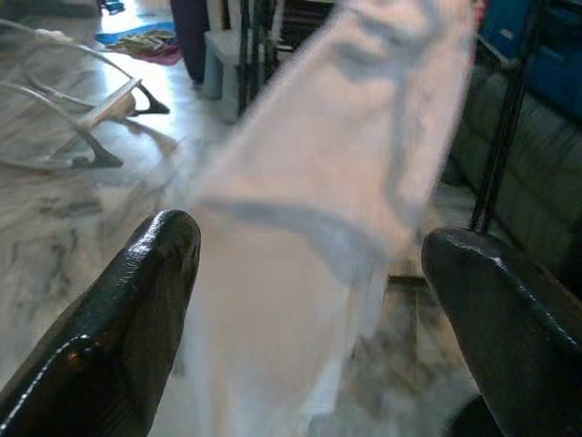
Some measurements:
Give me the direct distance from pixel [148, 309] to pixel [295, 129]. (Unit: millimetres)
~152 mm
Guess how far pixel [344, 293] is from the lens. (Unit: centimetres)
~31.6 cm
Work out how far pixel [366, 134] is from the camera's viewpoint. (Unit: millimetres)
~256 mm
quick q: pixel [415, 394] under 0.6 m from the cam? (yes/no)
no
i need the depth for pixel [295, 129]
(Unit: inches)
~7.9 in
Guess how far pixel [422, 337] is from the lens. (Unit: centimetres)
~89.6 cm
